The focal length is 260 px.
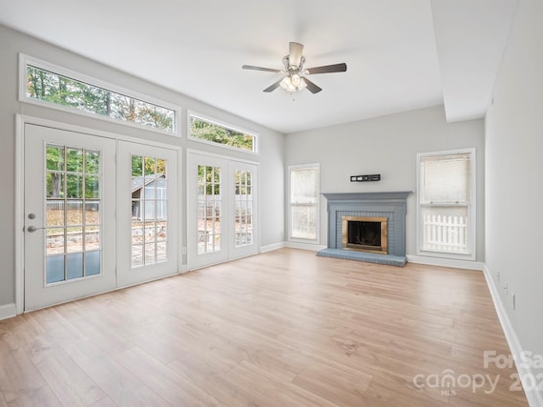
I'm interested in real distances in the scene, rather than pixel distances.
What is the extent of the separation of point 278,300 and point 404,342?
1406 millimetres

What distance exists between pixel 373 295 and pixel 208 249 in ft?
9.63

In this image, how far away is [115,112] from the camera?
142 inches

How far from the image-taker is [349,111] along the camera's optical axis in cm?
501

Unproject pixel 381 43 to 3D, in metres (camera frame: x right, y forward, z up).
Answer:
(1.22, 2.85, 1.78)

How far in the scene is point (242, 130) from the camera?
5.53 metres

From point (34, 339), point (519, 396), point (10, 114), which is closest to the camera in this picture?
point (519, 396)

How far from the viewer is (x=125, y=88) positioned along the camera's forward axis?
3.63 m

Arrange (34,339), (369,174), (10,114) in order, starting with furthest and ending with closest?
(369,174) > (10,114) > (34,339)

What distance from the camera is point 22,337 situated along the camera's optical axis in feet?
7.58

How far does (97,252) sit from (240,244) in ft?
8.74

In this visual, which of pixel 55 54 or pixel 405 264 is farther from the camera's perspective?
pixel 405 264

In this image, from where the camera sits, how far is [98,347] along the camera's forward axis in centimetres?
215

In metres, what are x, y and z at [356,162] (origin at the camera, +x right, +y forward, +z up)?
(1.87, 5.62, 0.90)

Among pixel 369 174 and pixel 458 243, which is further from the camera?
pixel 369 174

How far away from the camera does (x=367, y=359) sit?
191 centimetres

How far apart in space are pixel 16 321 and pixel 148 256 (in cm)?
152

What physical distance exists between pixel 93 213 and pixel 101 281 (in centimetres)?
90

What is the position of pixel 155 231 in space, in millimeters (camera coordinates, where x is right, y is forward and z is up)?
(-1773, 3996, -422)

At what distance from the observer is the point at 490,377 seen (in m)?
1.71

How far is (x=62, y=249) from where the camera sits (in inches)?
122

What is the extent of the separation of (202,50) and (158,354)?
3.15 meters

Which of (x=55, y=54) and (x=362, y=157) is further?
(x=362, y=157)
